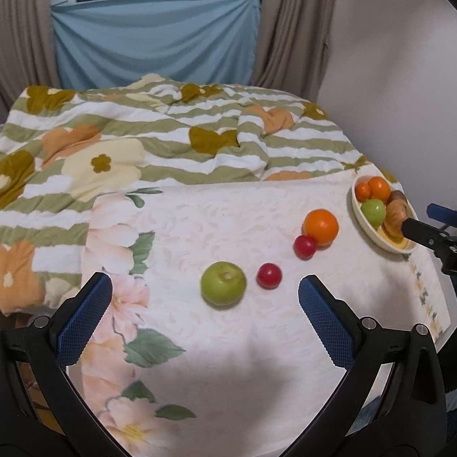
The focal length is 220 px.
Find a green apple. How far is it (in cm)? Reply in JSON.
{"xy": [223, 284], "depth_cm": 22.7}
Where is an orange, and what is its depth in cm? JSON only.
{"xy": [320, 227], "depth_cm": 29.1}
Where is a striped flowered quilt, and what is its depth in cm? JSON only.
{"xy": [136, 142], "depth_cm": 67.6}
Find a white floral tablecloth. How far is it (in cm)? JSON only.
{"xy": [208, 351], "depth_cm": 21.8}
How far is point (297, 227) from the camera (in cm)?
33.5
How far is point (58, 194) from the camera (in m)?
0.572
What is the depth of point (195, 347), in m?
0.221
